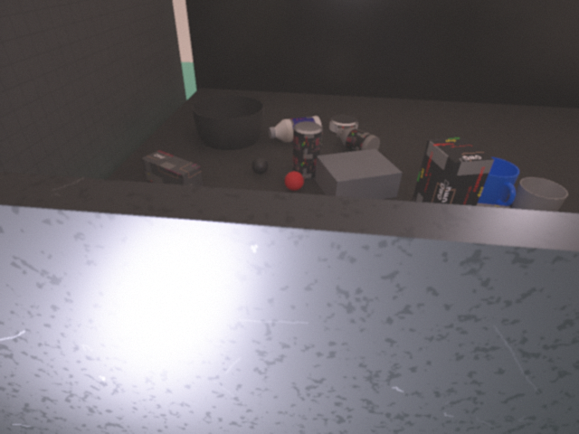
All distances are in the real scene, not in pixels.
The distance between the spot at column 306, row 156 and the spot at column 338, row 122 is 30.5 centimeters.
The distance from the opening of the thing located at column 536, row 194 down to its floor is 5.9 centimeters.
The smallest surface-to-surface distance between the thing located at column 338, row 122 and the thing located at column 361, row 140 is 4.0 centimeters.
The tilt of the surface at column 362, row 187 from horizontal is 90°.
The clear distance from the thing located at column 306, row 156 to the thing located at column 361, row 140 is 13.9 centimeters.
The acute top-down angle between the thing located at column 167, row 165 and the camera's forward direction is 58°.
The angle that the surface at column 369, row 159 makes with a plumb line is 90°.
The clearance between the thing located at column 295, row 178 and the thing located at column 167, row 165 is 18.6 centimeters.
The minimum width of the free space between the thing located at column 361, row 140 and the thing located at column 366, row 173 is 6.4 centimeters.
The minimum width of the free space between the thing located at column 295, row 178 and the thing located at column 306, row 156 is 2.5 centimeters.
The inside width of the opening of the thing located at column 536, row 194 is 8.2 centimeters.
